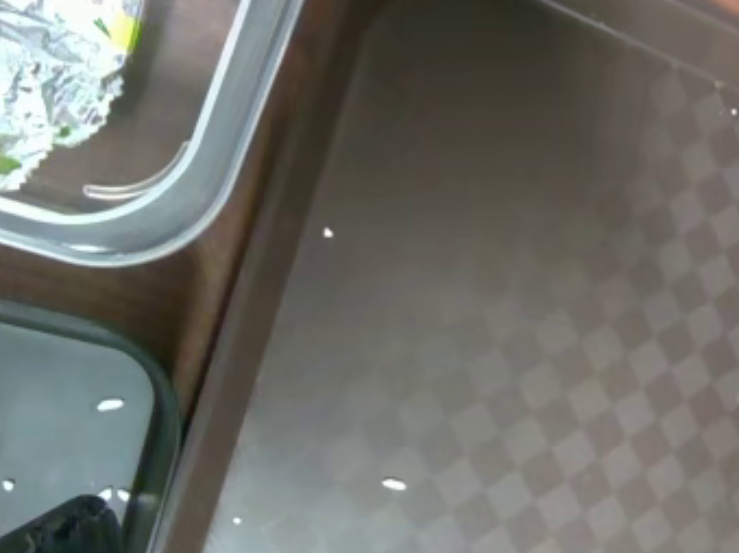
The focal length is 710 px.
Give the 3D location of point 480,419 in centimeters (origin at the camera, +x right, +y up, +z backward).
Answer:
(3.5, -4.4, -21.5)

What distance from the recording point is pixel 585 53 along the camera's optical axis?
0.23m

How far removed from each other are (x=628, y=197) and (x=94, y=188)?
0.530 feet

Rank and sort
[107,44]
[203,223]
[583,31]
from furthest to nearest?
[583,31], [203,223], [107,44]

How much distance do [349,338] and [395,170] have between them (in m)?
0.05

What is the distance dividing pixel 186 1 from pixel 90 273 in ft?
0.26

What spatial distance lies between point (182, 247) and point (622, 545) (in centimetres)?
16.6

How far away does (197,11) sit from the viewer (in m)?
0.20

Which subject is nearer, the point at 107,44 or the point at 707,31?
the point at 107,44

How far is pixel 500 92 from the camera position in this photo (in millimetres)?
219

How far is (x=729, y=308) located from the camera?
9.16 inches

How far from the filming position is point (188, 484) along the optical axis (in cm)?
19.7

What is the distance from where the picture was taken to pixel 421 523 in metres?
0.21

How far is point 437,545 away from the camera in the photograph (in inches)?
8.35

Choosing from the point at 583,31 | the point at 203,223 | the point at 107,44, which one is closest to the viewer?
the point at 107,44

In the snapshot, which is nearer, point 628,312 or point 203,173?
point 203,173

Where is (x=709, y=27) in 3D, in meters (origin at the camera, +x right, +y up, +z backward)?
(0.116, 0.085, -0.230)

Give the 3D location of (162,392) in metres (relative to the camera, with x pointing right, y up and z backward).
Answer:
(-0.055, -0.032, -0.198)

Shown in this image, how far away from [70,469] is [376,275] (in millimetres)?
97

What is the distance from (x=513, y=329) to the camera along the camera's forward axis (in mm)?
218

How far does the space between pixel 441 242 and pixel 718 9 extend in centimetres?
13.1

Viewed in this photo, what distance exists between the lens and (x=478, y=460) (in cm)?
21.5

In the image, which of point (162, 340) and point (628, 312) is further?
point (628, 312)
